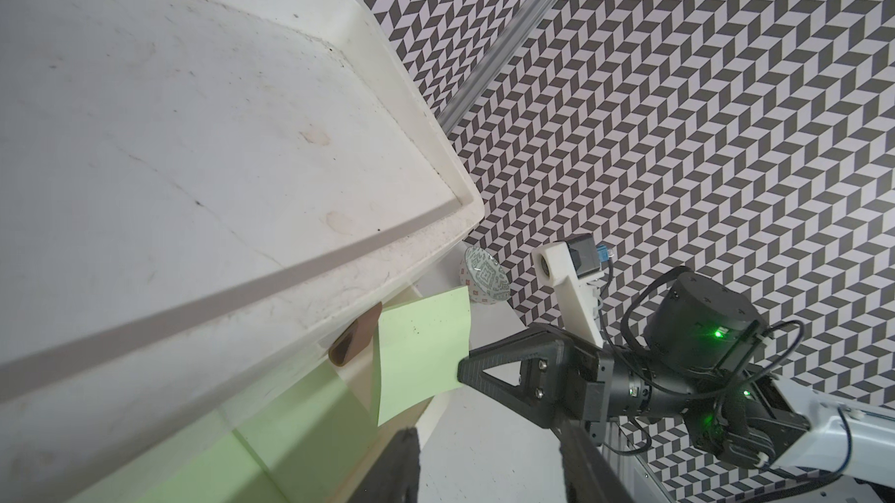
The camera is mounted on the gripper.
Looking at this frame, should the TCP go left to align with the green sticky note @ (420, 340)? Return a boolean.
True
How far forward must the end effector still travel before its fingertips draw level with the green sticky note @ (420, 340)?
10.6 centimetres from the fingertips.
